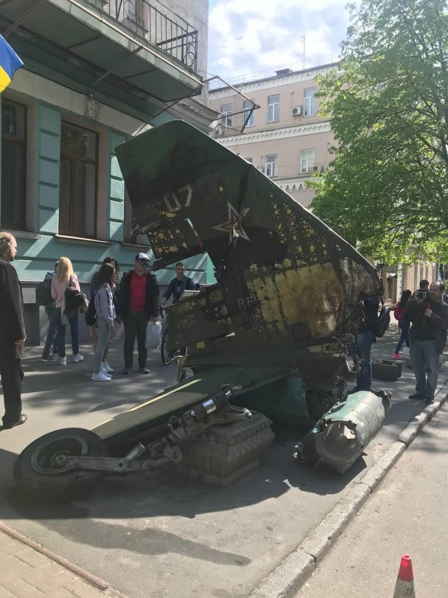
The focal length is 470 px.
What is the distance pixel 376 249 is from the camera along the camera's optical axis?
18.3 m

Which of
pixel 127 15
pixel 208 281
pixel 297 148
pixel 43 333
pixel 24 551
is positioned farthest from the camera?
pixel 297 148

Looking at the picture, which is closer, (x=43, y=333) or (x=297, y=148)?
(x=43, y=333)

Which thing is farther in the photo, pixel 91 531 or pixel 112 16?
pixel 112 16

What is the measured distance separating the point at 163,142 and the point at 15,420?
3167 mm

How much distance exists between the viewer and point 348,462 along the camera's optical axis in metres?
4.03

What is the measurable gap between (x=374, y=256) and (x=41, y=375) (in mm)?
15092

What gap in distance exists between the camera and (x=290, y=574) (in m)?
2.64

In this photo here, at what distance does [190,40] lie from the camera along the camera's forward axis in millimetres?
13641

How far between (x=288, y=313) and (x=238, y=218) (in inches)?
40.9

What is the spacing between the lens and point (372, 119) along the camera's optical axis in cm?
1568

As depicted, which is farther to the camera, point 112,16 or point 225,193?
point 112,16

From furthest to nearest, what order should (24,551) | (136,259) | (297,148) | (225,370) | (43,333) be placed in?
(297,148) > (43,333) > (136,259) > (225,370) > (24,551)

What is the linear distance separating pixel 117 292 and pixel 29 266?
7.24 ft

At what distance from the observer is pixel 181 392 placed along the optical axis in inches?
158

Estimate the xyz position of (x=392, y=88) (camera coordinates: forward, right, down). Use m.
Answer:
(15.07, 5.45, -6.78)

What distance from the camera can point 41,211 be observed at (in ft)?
32.4

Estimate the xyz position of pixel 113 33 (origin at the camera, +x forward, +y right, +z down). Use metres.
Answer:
(9.50, -2.25, -5.39)

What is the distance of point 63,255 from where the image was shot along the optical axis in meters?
10.3

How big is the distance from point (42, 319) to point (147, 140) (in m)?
6.21

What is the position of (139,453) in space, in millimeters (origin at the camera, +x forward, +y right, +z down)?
(3424, -622, 1134)

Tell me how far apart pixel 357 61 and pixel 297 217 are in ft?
48.8

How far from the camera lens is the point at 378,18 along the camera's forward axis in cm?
1541
